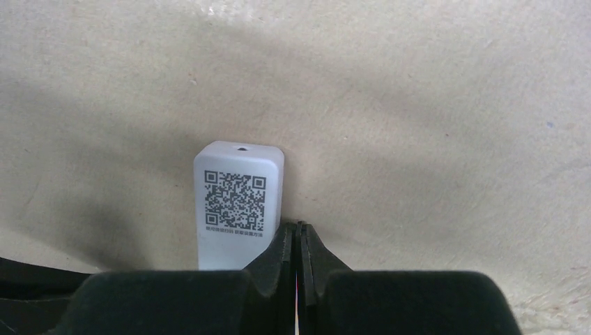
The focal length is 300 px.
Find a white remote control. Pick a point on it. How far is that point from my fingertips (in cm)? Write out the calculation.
Where the fingertips would meet: at (297, 225), depth ≈ 14.8 cm
White remote control: at (237, 167), depth ≈ 11.9 cm
Forward = object depth − fingertip depth = 11.9 − 14.8 = -2.9 cm
Right of the fingertips ≈ -2.3 cm
Down from the fingertips ≈ -2.8 cm
Straight-line distance = √(forward² + right² + down²) = √((-2.9)² + (-2.3)² + (-2.8)²) = 4.6 cm
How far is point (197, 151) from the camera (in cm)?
14.2
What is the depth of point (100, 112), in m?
0.138
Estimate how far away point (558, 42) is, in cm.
11.5
